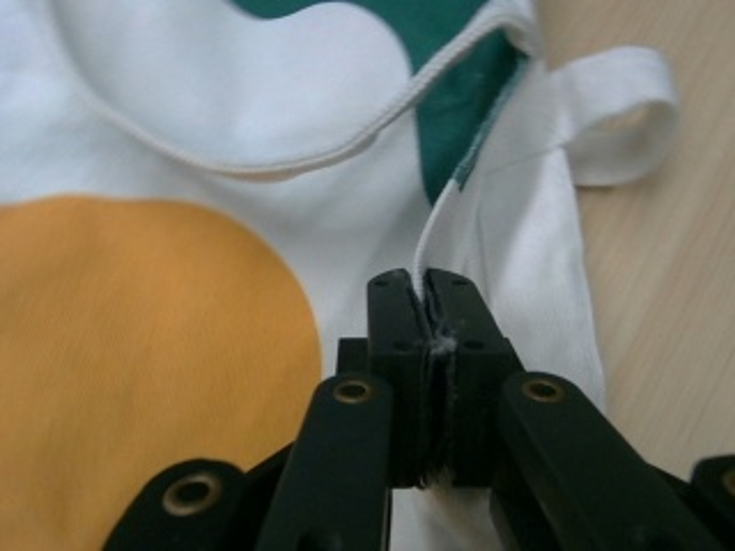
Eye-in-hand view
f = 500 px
distance camera to the cloth at pixel 120,345	14.9cm
farther object (the surface at 724,396 | the surface at 28,409)	the surface at 28,409
the surface at 230,120 distance from viewpoint	18.2cm
camera depth of the surface at 534,352	11.5cm
the surface at 669,327 depth from viewpoint	12.9cm
